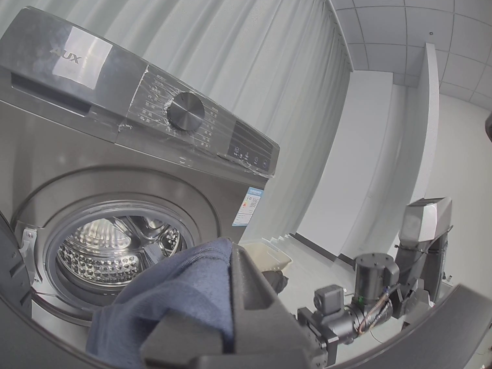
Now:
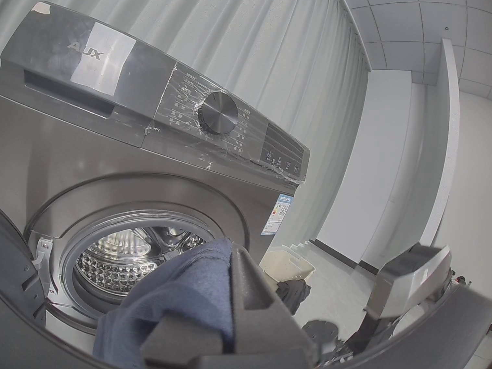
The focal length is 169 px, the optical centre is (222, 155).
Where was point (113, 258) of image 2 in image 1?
[94, 251]
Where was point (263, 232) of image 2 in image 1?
[234, 223]
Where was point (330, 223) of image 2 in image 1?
[308, 217]
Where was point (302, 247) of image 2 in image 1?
[282, 240]
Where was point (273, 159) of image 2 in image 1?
[241, 154]
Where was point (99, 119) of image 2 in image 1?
[77, 117]
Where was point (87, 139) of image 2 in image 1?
[67, 135]
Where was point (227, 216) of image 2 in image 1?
[198, 207]
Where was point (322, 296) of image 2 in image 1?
[301, 287]
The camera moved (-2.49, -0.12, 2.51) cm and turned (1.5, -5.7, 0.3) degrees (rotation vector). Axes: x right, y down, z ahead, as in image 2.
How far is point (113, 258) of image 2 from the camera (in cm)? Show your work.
Match in image 1: (94, 251)
Lens distortion: too large to triangulate
Estimated depth ≈ 44.7 cm
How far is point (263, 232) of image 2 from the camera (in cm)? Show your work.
Match in image 1: (234, 223)
Lens distortion: too large to triangulate
Estimated depth ≈ 38.1 cm
